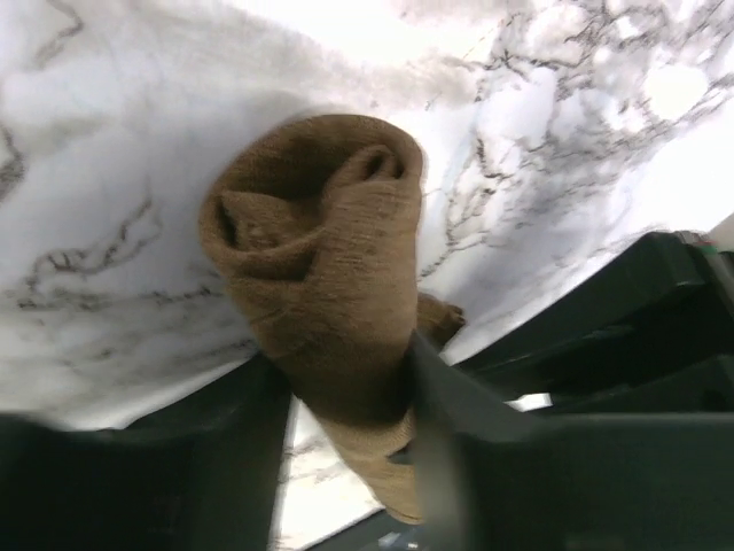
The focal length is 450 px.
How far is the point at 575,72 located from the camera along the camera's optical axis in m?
0.166

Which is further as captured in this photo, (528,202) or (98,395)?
(528,202)

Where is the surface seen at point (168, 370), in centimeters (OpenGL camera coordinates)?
(-5.8, -2.6, -12.9)

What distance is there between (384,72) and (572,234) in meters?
0.168

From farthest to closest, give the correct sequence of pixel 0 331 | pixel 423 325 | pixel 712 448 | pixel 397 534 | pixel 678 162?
1. pixel 397 534
2. pixel 678 162
3. pixel 423 325
4. pixel 0 331
5. pixel 712 448

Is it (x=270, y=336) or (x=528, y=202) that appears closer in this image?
(x=270, y=336)

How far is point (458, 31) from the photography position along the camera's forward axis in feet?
0.406

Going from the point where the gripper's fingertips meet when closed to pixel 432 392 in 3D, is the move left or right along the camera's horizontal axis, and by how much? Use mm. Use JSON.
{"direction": "right", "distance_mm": 19}

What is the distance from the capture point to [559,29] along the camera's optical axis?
14.8 cm

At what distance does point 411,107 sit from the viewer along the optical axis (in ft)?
0.422

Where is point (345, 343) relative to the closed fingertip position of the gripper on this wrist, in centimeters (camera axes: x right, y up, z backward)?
(0.1, 0.4, 4.2)

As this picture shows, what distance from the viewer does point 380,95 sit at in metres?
0.121

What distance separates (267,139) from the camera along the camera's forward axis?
10.6 cm

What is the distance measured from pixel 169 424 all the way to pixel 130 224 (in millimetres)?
50

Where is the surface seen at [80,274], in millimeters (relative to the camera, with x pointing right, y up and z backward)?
(-65, 1, -100)

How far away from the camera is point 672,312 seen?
148 mm

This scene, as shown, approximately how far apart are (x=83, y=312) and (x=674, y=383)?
0.521 feet

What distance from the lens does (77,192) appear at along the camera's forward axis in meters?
0.090

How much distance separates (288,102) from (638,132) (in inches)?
7.70

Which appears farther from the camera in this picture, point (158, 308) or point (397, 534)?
point (397, 534)

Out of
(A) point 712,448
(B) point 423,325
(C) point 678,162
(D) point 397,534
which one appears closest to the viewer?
(A) point 712,448

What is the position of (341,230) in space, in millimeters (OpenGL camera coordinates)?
(-6, 11, -97)

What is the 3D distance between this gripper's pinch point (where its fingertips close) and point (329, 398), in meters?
0.032

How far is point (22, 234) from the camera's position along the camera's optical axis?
0.088m

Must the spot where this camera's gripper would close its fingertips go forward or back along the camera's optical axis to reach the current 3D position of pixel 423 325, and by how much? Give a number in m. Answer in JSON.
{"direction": "forward", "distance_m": 0.037}
